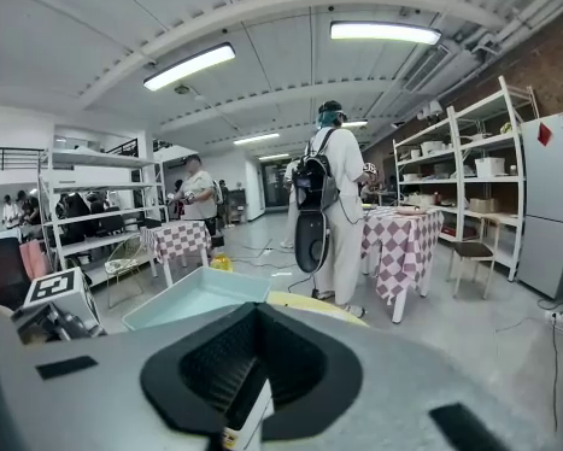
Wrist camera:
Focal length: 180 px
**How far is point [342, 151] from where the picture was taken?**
3.8 feet.

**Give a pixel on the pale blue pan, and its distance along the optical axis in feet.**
[192, 300], 1.0 feet

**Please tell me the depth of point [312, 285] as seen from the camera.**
6.5 feet.

